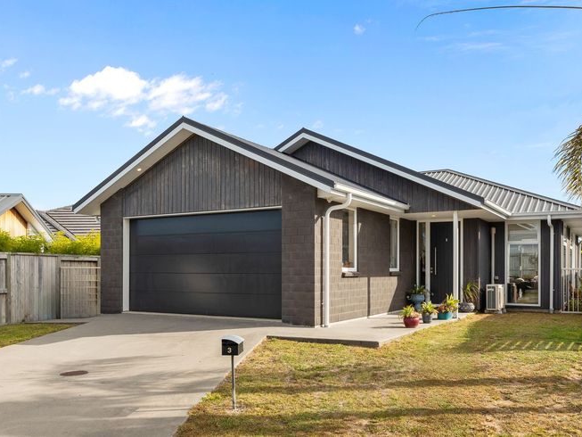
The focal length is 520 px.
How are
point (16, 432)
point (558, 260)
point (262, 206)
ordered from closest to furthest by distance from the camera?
1. point (16, 432)
2. point (262, 206)
3. point (558, 260)

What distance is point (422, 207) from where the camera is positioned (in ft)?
42.2

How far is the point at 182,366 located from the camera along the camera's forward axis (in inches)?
291

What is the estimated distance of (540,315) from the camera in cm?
1341

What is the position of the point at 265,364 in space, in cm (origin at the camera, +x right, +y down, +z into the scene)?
(-36, 204, 731)

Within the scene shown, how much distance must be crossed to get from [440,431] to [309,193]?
20.9ft

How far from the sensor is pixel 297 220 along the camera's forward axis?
1052 centimetres

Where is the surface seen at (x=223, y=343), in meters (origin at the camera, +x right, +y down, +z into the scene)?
(-0.70, 1.30, 5.45)

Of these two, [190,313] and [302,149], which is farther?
[302,149]

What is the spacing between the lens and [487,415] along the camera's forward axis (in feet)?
16.1

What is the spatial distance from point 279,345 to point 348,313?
3075 mm

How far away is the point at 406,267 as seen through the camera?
14.1m

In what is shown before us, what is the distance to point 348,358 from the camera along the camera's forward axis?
7573mm

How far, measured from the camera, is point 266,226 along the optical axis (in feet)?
36.7

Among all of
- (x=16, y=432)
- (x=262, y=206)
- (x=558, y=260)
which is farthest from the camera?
(x=558, y=260)

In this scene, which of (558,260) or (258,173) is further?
(558,260)

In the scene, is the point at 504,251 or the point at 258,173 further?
the point at 504,251

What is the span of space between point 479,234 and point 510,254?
1471 millimetres

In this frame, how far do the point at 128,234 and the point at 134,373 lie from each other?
22.5 ft

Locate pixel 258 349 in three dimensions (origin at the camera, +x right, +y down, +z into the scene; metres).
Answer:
(-0.50, 2.07, 8.29)

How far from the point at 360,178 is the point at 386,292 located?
3.09m

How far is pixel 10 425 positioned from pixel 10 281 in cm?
790

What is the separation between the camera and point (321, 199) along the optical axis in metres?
10.5
